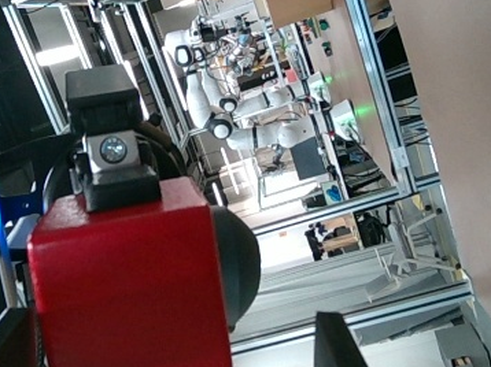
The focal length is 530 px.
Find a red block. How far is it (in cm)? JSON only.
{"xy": [125, 278], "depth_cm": 15.1}
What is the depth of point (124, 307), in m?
0.152
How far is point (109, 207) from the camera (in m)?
0.167
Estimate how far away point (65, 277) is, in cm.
15.0
